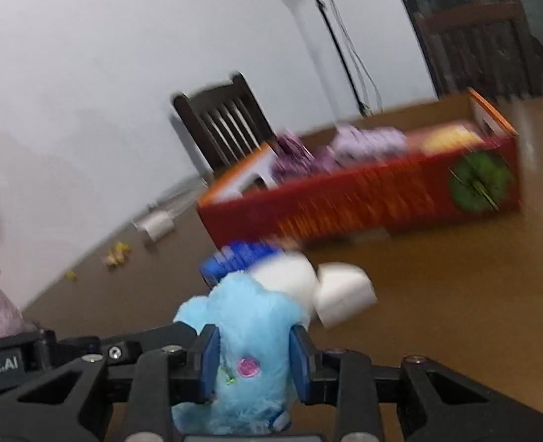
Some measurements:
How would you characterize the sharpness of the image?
The image is somewhat soft, and the background is noticeably blurred.
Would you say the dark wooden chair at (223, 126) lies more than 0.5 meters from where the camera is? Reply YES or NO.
YES
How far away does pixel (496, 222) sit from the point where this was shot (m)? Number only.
0.276
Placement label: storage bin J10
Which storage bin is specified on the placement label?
The placement label specifies storage bin J10.
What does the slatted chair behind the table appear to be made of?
The slatted chair appears to be made of dark wood.
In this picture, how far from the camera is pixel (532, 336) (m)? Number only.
0.165
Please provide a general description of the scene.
A black gripper is positioned around a light blue, soft-looking object on a brown tabletop. Behind it are a blue item, some white items and a red-sided box holding assorted objects. Dark chairs and a pale wall are visible in the background.
